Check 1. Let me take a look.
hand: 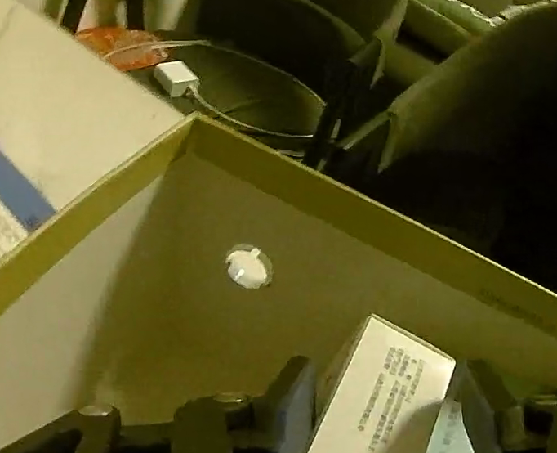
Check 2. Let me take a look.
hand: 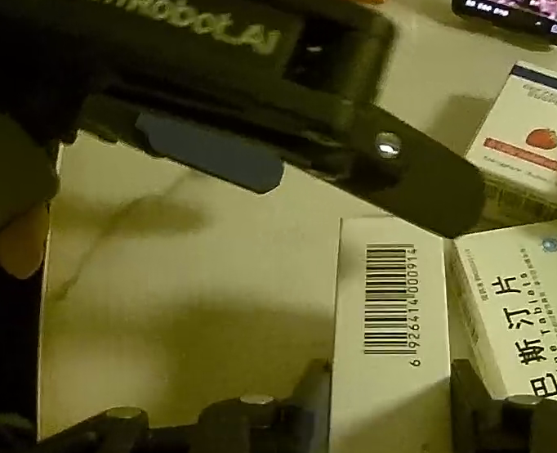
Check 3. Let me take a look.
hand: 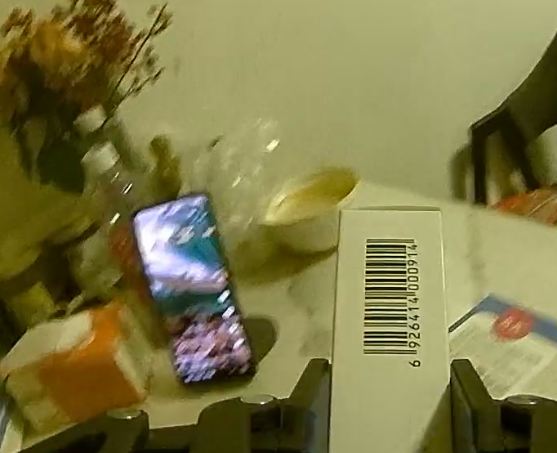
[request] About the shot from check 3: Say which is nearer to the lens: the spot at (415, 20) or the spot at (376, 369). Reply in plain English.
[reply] Pretty sure it's the spot at (376, 369).
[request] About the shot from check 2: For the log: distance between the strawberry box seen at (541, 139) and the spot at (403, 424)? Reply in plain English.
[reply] About 17.3 cm.
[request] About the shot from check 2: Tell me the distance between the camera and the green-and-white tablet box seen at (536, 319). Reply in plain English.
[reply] Approximately 19.9 cm.
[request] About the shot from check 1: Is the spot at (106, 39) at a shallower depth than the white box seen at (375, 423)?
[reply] no
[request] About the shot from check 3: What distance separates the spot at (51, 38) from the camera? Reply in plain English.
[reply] Estimated at 59.5 cm.
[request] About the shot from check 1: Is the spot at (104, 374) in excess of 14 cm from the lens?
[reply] yes
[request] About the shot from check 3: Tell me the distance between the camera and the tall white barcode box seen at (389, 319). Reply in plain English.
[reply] I'd estimate 13.3 cm.
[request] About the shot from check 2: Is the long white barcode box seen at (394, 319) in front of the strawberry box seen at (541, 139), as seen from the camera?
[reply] yes
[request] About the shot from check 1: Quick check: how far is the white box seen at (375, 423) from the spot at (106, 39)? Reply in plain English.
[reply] Looks like 103.5 cm.
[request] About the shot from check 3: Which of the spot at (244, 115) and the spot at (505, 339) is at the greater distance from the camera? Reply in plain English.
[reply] The spot at (244, 115) is the farther one.
